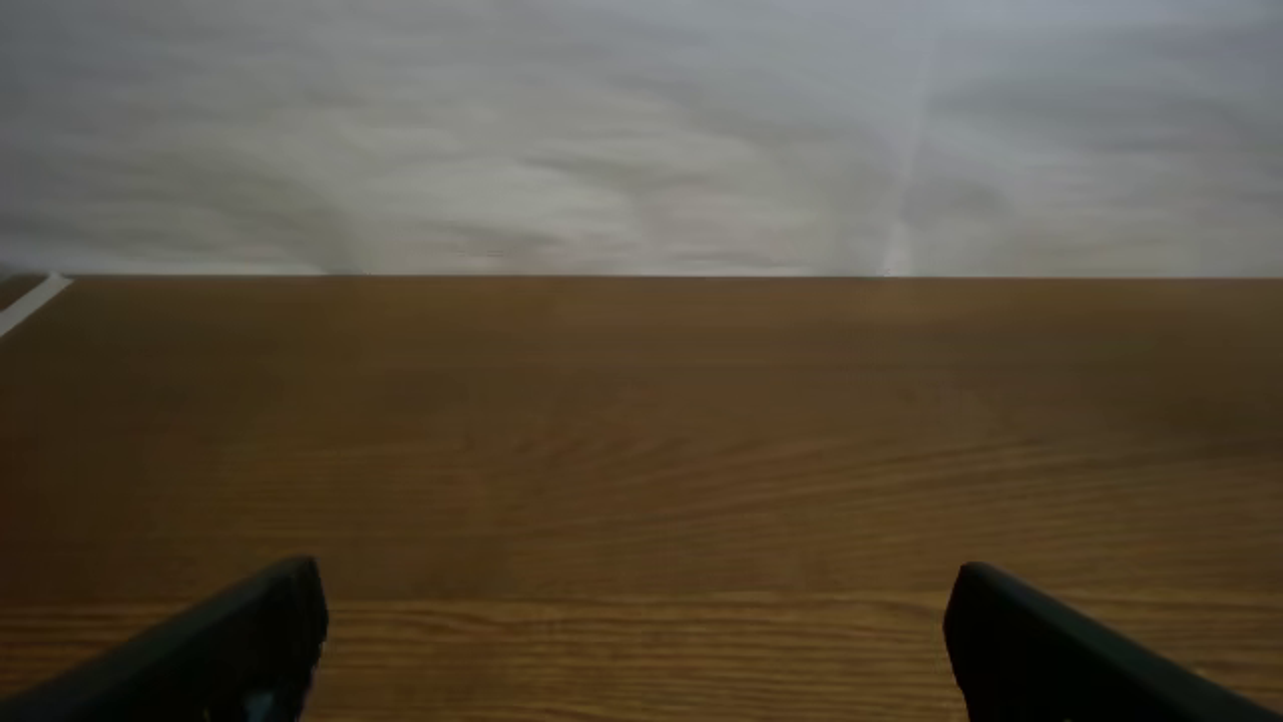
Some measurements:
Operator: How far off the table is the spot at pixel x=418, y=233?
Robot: Approx. 4.1 centimeters.
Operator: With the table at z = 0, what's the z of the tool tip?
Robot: Approx. 17.4 centimeters.
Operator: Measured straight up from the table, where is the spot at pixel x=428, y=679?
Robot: Approx. 0.0 centimeters.
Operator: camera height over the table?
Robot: Approx. 25.5 centimeters.
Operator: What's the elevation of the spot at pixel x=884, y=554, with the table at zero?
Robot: Approx. 0.0 centimeters.
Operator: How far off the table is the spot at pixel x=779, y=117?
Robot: Approx. 14.8 centimeters.
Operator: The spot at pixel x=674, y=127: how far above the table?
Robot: Approx. 13.9 centimeters.
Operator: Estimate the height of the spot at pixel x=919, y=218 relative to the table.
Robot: Approx. 5.9 centimeters.
